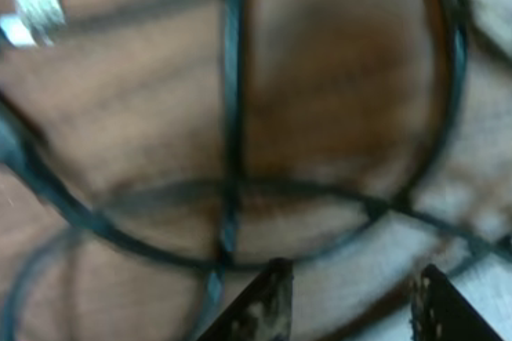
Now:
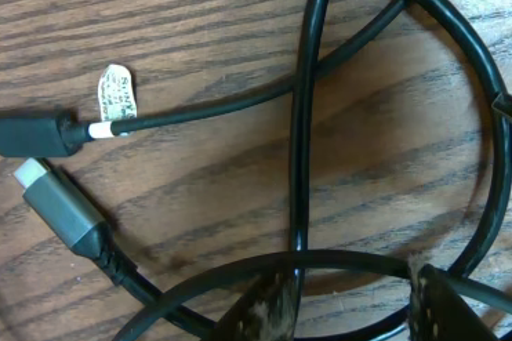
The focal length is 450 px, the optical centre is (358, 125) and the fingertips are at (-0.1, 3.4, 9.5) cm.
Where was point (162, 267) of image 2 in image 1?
[96, 188]
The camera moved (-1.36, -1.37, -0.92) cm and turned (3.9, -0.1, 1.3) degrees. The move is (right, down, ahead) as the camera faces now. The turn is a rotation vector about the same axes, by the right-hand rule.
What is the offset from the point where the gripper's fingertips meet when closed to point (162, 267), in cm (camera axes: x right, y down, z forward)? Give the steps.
In image 1: (96, 188)
Lens distortion: small
Corrected for the turn = (96, 188) rotated by (-3.9, 0.1, -1.3) degrees = (96, 226)
Disparity in x = 96 - 162 = -66 px
Pixels from centre = 96 - 358 = -262 px
Depth = (focal length * move right - pixels from centre * move ahead) / disparity = (450 * (-1.36) - (-262) * (-0.92)) / (-66) = (-612 - 241.04) / (-66) = -853.04 / (-66) = 12.9 cm
Right of the camera = (x - centre x) * depth / focal length = (162 - 358) * 12.9 / 450 = -5.6 cm
Down from the camera = (y - centre y) * depth / focal length = (267 - 125) * 12.9 / 450 = 4.1 cm
From the fingertips = (right, down, depth) - fingertips = (-5.6, 4.1, 12.9) - (-0.1, 3.4, 9.5) = (-5.5, 0.7, 3.4) cm
Is that point where the fingertips would close? no
